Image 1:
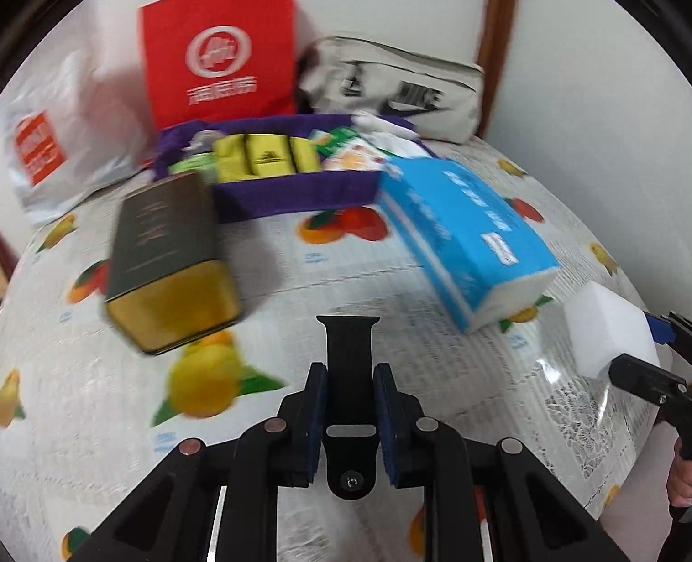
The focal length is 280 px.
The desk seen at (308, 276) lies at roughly 0.208 m from the camera.
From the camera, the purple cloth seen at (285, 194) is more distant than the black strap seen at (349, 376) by 0.125 m.
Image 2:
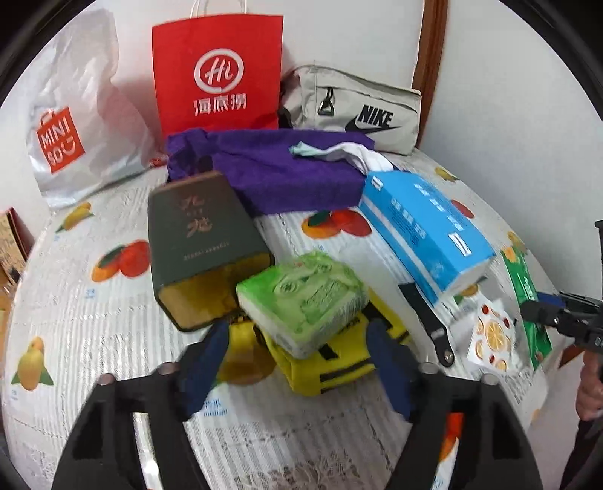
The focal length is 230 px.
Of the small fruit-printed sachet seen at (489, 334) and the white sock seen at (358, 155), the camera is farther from the white sock.
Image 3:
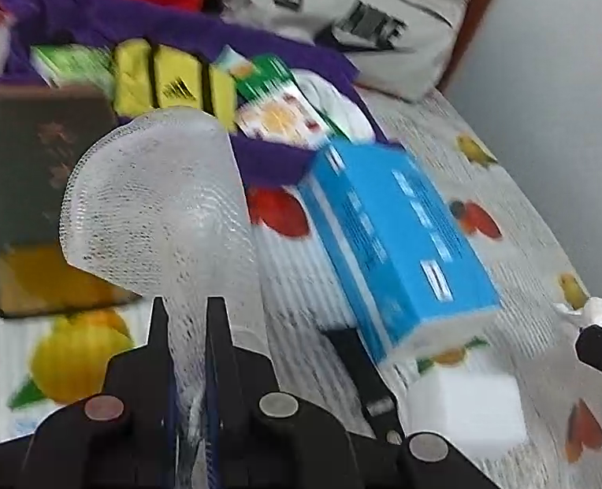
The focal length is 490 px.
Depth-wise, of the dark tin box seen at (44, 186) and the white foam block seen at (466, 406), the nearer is the dark tin box.
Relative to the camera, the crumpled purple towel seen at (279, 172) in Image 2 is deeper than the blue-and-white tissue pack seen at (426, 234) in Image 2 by 0.131 m.
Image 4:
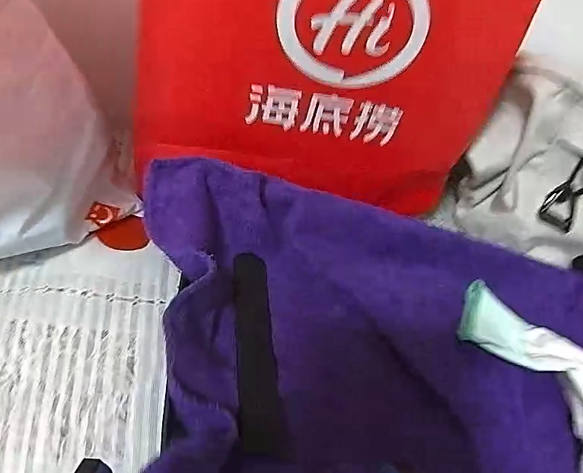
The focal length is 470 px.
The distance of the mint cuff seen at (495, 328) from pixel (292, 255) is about 0.148 m.
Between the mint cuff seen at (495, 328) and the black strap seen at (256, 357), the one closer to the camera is the black strap.
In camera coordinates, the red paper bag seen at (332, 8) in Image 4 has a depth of 0.233 m.
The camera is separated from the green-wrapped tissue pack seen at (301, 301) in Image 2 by 0.126 m.
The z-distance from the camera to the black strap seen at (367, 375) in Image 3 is 0.291 m.
